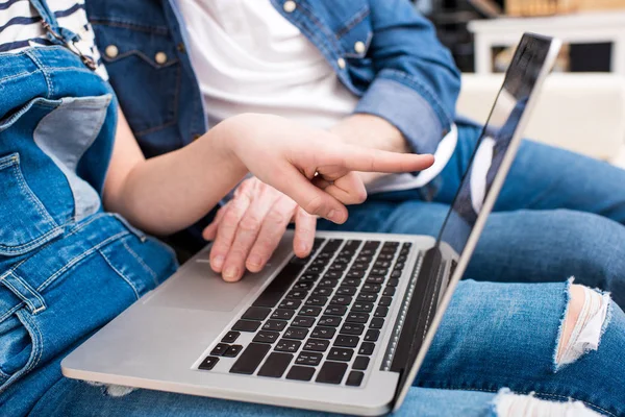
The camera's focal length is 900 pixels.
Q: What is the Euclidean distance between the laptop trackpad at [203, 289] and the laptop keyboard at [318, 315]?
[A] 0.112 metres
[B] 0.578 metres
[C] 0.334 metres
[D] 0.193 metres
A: [A] 0.112 metres
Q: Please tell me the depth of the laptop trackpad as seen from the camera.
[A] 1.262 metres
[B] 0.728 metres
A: [B] 0.728 metres
